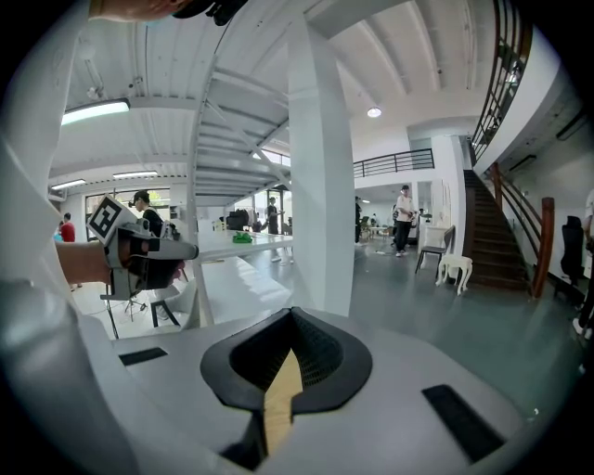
Looking through the camera, the spot at (314, 266) is about 62.3 cm away.
Relative to the camera, the spot at (413, 140) sits at a depth of 360.5 cm.
The distance from the camera to the spot at (324, 178) is 52.5 cm.
